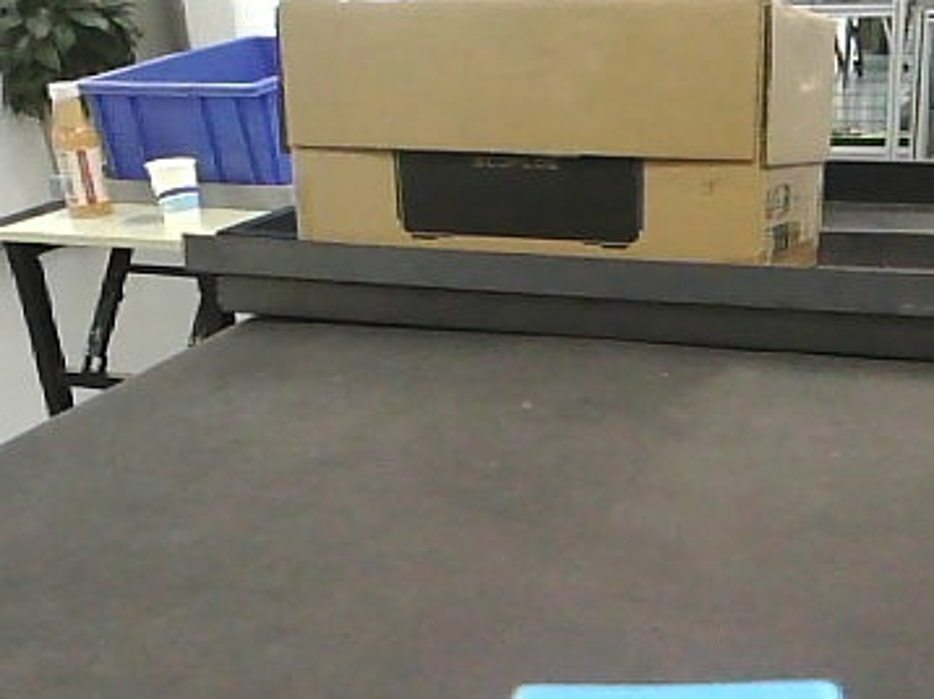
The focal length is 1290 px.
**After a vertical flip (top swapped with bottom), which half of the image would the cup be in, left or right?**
left

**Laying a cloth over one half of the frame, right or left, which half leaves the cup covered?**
left

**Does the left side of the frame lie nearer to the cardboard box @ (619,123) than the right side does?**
no

